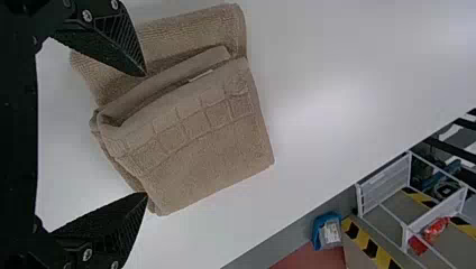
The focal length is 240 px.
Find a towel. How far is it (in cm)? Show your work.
Pixel: (195, 129)
Edge pixels: (152, 20), (202, 197)
Size in pixels = √((202 − 152)² + (197 − 20)²) = 184 px
Actual size ≈ 21.3 cm
Depth = focal length × actual size / size in pixels = 240 × 21.3 / 184 = 27.8 cm
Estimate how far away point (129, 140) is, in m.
0.234
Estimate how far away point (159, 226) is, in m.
0.363
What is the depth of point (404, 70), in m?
0.428
